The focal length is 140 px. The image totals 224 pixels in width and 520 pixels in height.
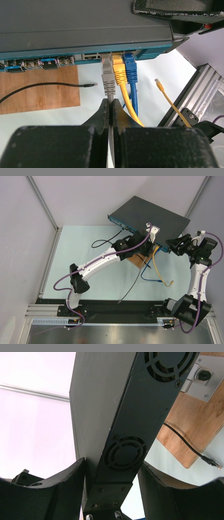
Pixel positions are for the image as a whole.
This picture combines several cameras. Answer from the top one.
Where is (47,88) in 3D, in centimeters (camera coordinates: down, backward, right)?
(0.9, -39.3, -19.1)

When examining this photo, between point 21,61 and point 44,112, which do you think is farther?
point 44,112

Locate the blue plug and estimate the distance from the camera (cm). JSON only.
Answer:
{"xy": [130, 68], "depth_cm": 15.2}

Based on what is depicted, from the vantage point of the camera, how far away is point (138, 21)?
0.136 meters

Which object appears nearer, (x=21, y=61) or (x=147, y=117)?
(x=21, y=61)

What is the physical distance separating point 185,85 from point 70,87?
0.416m

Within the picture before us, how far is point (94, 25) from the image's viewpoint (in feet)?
0.415

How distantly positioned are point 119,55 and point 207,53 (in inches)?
20.29

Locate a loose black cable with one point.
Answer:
(52, 83)

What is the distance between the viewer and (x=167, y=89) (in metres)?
0.496

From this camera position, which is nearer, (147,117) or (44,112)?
(44,112)

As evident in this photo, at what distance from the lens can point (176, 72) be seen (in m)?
0.515

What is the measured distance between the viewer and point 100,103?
1.434 feet

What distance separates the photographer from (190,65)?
1.752ft

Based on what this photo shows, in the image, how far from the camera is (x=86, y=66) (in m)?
0.443

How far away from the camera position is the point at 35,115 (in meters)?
0.384

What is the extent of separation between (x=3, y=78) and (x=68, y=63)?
1.146 ft

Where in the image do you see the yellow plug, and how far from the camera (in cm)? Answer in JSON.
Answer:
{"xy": [119, 70], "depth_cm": 14.8}

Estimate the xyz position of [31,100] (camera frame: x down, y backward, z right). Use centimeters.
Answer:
(4.4, -37.8, -22.8)

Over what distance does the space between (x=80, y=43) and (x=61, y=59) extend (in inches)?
0.95
